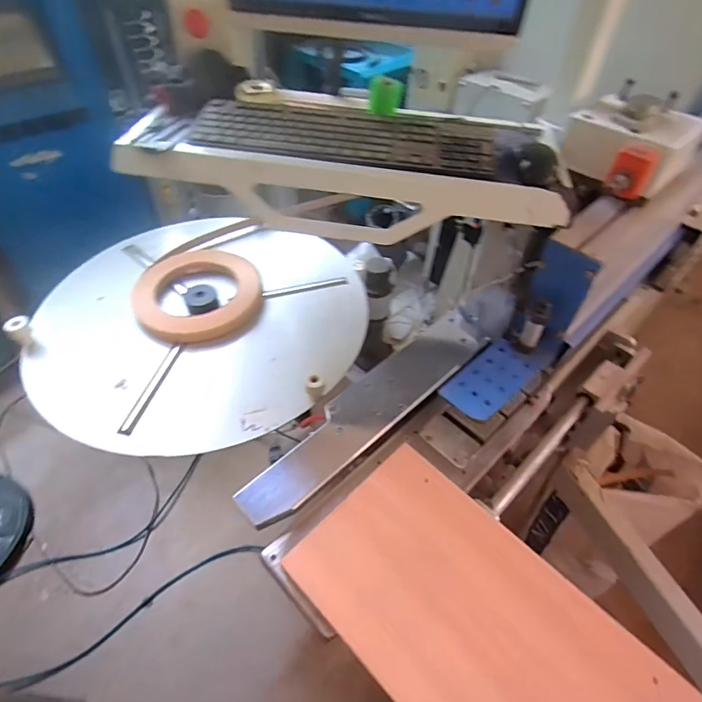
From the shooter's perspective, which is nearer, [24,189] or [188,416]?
[188,416]

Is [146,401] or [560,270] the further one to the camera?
[146,401]

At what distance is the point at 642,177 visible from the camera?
63.3 centimetres

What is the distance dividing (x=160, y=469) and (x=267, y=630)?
2.107 feet

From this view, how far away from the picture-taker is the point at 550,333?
687 mm

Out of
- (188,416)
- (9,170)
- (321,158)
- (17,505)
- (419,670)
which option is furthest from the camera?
(17,505)

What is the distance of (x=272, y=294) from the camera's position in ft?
3.091

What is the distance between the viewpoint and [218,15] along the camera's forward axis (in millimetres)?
686

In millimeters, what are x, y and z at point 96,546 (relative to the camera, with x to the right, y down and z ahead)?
(-784, 603, 1382)

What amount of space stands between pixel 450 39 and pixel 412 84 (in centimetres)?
13.6

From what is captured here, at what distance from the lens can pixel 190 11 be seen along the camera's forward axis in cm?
68.0

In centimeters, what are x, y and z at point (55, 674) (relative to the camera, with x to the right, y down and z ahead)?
(-74.4, 81.5, 113.0)

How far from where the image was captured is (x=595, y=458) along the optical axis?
43.00 inches

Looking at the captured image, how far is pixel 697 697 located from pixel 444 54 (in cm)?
117.2

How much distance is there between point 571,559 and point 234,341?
38.41 inches

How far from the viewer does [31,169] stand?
122.0 cm

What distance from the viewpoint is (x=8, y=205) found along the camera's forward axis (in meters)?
1.244

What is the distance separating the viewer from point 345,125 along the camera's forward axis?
659mm

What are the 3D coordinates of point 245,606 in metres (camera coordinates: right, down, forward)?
(-0.301, 0.728, 1.279)

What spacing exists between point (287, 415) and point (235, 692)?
930mm

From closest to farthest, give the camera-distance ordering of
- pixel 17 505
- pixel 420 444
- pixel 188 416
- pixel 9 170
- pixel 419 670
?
pixel 419 670 → pixel 420 444 → pixel 188 416 → pixel 9 170 → pixel 17 505

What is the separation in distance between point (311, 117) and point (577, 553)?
1.136 meters
